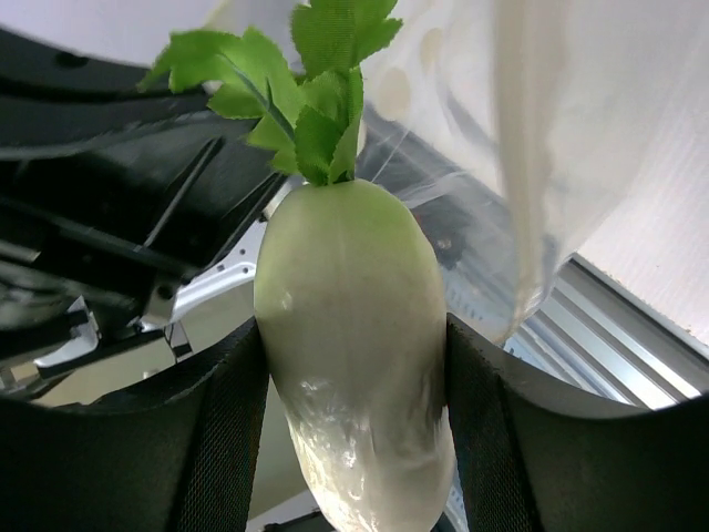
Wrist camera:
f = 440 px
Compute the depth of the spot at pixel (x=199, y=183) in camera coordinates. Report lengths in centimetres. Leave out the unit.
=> 15.0
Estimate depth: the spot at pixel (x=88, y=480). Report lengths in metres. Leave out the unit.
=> 0.064
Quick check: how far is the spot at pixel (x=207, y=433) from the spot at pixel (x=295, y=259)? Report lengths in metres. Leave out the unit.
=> 0.048
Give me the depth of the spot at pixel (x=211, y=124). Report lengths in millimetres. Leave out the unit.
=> 133
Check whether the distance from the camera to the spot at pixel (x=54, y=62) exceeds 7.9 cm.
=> yes
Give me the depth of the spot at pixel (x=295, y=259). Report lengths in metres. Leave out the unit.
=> 0.119
